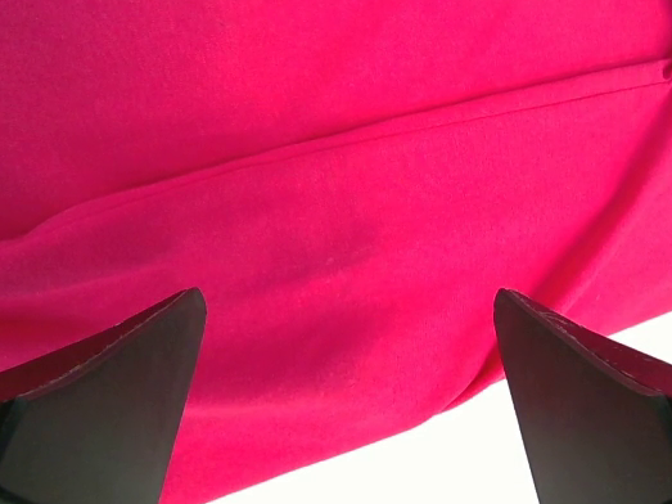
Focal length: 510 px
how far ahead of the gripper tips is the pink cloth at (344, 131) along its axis 0.065 m.
